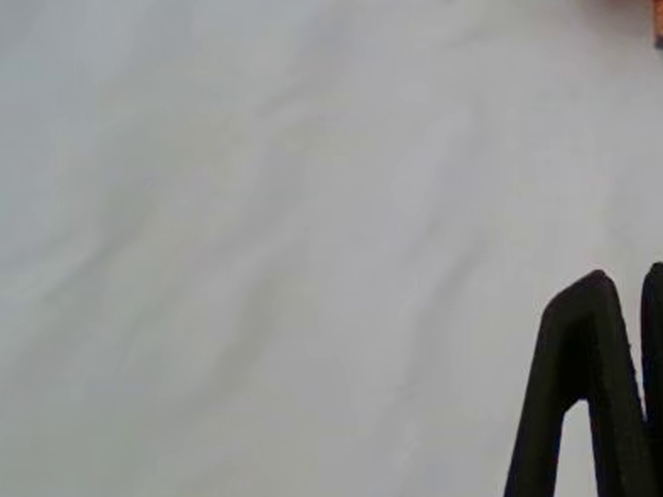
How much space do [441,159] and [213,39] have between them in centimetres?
11.2

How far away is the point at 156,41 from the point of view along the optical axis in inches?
18.57

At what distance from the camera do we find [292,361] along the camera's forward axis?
1.249ft

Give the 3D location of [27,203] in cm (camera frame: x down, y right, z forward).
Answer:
(-1.5, -10.8, 43.4)

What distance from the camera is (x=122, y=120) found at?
45.0 cm

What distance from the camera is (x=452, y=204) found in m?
0.406

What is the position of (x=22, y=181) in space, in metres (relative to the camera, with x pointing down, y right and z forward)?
(-0.024, -0.111, 0.441)

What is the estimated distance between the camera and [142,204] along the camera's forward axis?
1.401 ft

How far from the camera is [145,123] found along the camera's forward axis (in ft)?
1.468

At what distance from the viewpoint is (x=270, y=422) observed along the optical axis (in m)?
0.370

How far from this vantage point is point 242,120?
1.452ft

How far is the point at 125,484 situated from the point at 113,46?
0.191m

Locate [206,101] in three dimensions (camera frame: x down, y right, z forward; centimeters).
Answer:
(-5.6, -4.5, 45.0)

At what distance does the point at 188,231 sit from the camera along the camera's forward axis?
0.417 m
